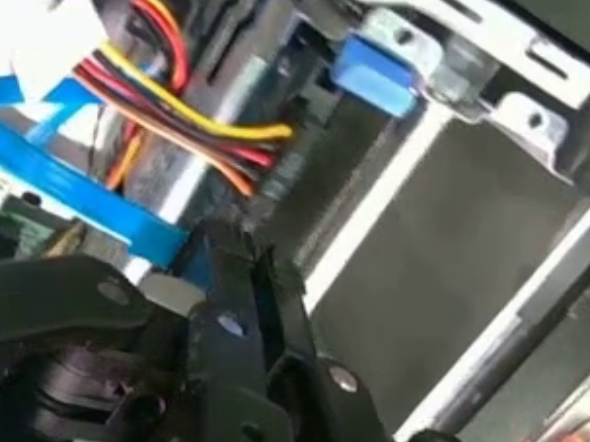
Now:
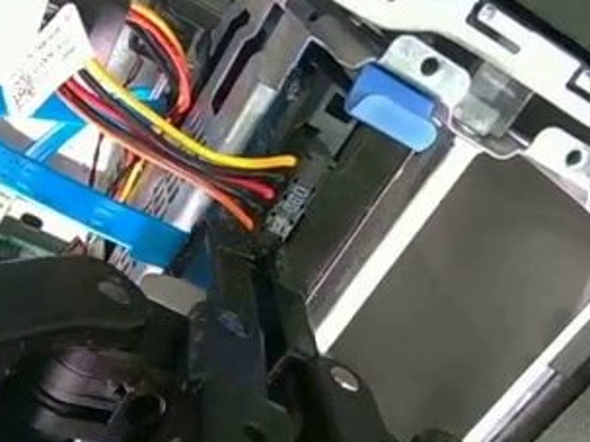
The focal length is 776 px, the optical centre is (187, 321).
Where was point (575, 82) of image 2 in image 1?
[532, 50]
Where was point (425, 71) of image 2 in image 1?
[400, 41]
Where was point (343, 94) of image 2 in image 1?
[329, 65]
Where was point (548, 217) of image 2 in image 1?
[513, 176]
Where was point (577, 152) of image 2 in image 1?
[538, 116]
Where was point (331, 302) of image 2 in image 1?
[317, 261]
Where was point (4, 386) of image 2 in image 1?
on the gripper
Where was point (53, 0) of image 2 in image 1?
out of view
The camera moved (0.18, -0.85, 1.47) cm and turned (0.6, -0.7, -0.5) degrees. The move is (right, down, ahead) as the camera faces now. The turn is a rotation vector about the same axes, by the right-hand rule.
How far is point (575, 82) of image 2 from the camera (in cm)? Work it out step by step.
Match in image 1: (532, 50)
Lens distortion: small
Corrected for the turn = (532, 50) rotated by (-0.6, 0.7, 0.5) degrees = (544, 61)
Disparity in x = 544 - 575 = -31 px
Pixels from centre = 544 - 187 = 357 px
Depth = (focal length × move right - pixels from centre × move ahead) / disparity = (776 × 0.18 - 357 × 1.47) / (-31) = (139.68 - 524.79) / (-31) = -385.11 / (-31) = 12.4 cm
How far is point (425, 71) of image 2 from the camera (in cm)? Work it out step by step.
Match in image 1: (400, 41)
Lens distortion: small
Corrected for the turn = (400, 41) rotated by (-0.6, 0.7, 0.5) degrees = (412, 51)
Disparity in y = 51 - 71 = -20 px
Pixels from centre = 51 - 321 = -270 px
Depth = (focal length × move down - pixels from centre × move ahead) / disparity = (776 × (-0.85) - (-270) × 1.47) / (-20) = (-659.6 - (-396.9)) / (-20) = -262.7 / (-20) = 13.1 cm
